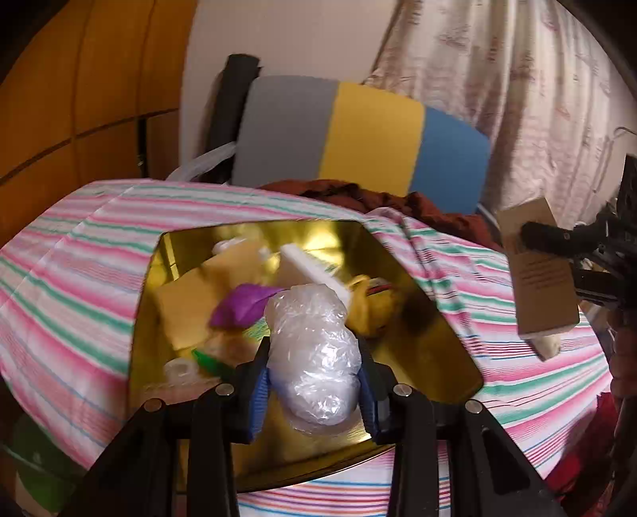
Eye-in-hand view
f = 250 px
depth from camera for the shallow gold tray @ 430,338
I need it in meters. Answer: 0.23 meters
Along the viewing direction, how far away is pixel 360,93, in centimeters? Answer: 78 centimeters
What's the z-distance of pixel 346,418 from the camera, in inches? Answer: 3 inches
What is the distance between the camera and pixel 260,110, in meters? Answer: 0.84 meters
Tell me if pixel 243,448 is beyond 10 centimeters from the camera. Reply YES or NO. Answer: YES
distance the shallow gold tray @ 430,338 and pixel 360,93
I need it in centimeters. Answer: 99 centimeters
